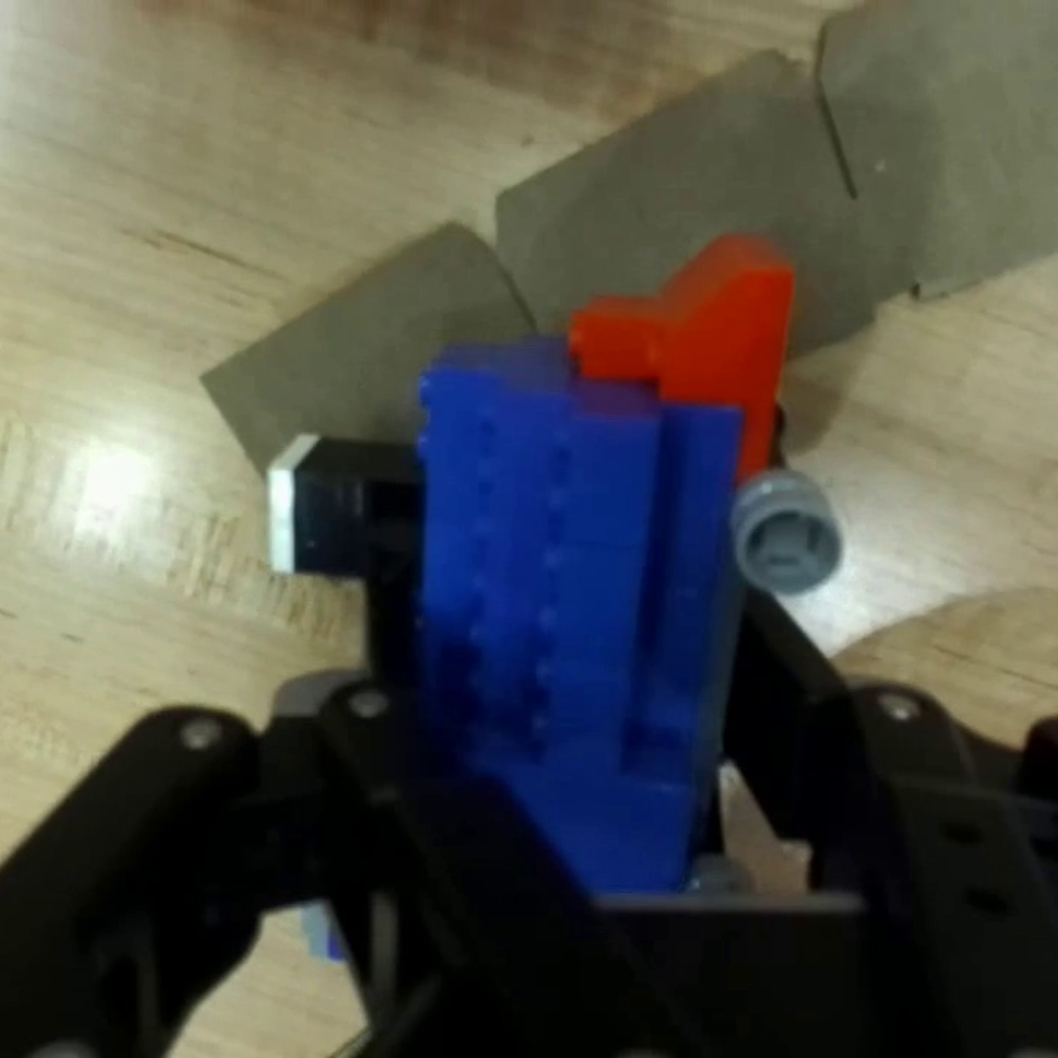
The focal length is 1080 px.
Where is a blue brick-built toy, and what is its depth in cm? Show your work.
Position in the image: (578, 600)
Opposite edges: (419, 613), (736, 616)
Span in pixels = √((736 - 419)² + (616 - 613)²) = 317 px
Physical span ≈ 4.0 cm
Depth = focal length · physical span / span in pixels = 1080 · 4.0 / 317 = 13.6 cm
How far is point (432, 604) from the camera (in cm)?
14.4
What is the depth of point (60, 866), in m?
0.095
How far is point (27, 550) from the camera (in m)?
0.217
